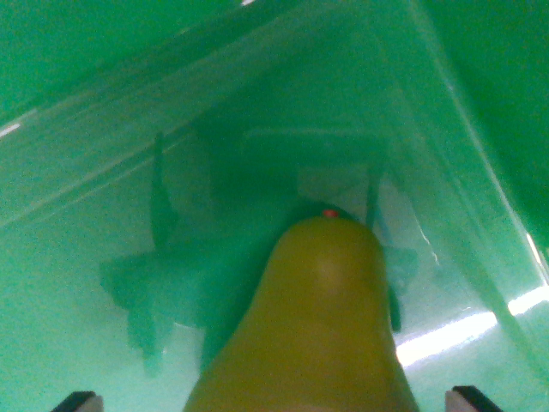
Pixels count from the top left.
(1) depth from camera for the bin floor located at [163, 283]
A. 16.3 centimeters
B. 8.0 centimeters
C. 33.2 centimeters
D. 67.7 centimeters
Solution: A.
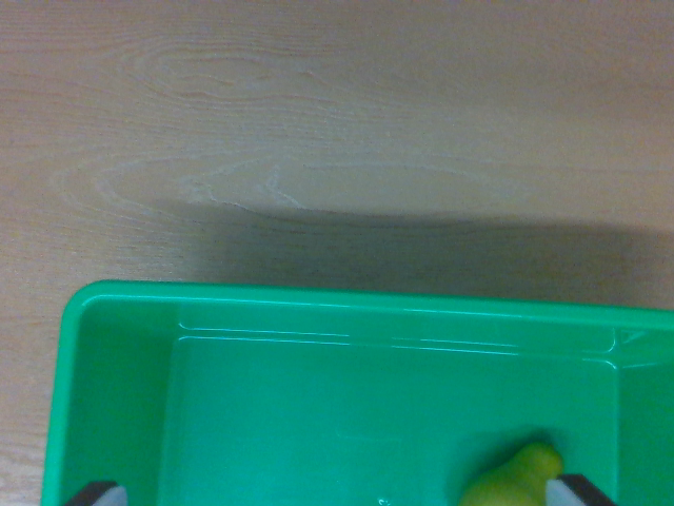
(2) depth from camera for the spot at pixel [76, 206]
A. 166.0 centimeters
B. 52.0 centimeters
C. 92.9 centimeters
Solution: B.
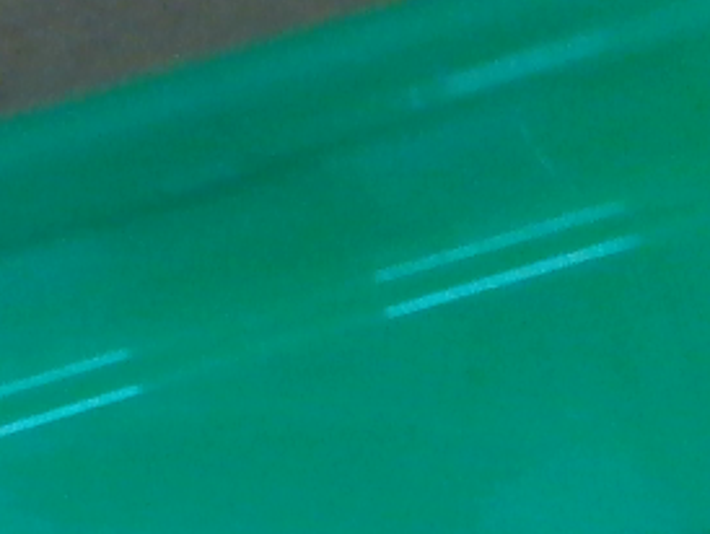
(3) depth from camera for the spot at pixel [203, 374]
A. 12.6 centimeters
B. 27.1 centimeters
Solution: B.
